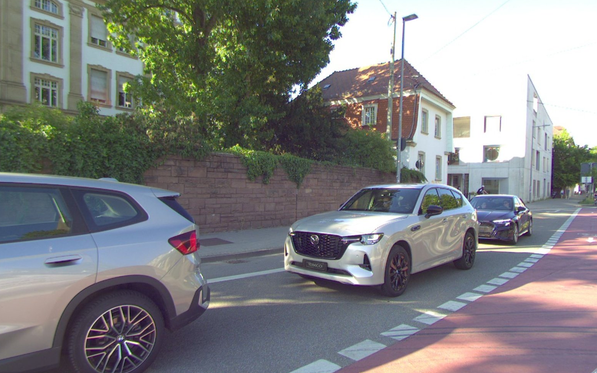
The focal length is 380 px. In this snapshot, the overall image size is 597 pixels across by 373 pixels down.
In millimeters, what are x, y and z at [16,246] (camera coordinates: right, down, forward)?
(-1956, 399, 2596)

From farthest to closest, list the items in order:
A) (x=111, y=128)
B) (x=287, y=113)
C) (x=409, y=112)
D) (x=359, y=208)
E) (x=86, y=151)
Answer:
(x=409, y=112), (x=287, y=113), (x=111, y=128), (x=86, y=151), (x=359, y=208)

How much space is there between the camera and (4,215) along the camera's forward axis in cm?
315

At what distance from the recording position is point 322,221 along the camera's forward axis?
5.82 metres

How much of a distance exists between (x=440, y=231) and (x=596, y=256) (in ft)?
16.5

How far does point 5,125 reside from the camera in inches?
331

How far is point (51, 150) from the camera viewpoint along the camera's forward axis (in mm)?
8624

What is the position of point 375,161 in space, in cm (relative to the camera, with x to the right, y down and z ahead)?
(401, -123, 1994)

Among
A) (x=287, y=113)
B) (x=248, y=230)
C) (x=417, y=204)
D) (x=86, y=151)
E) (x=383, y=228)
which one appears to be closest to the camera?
(x=383, y=228)

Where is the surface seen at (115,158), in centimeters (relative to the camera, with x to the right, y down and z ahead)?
(-447, -65, 925)

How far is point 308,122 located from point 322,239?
1449cm

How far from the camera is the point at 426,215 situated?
632 centimetres

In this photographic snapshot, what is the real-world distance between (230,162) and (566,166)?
72150mm

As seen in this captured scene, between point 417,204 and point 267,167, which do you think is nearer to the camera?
point 417,204

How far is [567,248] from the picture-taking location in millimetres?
10053

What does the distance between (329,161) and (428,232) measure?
10164mm

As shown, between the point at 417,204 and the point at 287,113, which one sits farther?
the point at 287,113

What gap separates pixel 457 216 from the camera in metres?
7.18

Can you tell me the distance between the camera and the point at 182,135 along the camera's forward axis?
426 inches

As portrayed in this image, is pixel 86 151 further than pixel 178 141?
No

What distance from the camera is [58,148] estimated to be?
8.62 m

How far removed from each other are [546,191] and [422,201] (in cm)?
5960

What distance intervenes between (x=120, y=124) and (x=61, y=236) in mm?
8403
